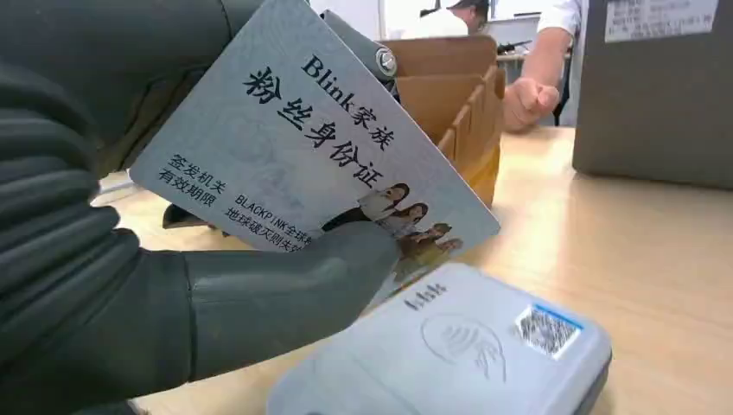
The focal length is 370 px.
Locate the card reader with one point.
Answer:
[449,350]

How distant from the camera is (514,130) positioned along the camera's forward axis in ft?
1.858
